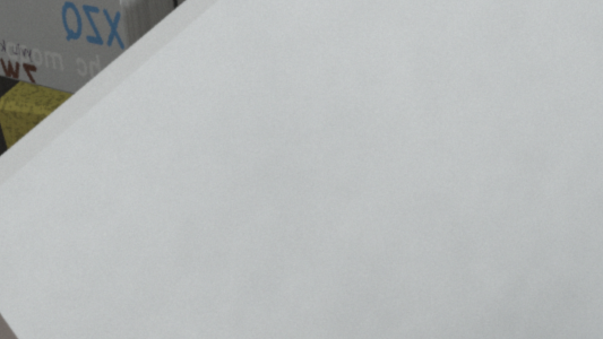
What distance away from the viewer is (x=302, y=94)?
30.3 centimetres

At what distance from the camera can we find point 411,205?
0.346 m

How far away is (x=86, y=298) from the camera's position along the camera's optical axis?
0.280m

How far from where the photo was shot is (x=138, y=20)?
360 millimetres

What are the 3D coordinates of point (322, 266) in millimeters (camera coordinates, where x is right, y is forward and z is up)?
(5, 330, -23)

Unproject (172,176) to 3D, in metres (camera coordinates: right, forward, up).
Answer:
(-0.026, 0.285, -0.002)

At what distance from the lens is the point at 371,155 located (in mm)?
327

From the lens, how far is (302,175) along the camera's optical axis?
0.313 meters

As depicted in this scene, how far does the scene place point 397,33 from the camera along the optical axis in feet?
1.043

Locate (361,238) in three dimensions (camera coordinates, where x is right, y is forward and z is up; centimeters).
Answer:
(1.4, 33.6, -1.7)

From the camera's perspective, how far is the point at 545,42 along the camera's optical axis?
14.21 inches

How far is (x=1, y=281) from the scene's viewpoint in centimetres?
26.4
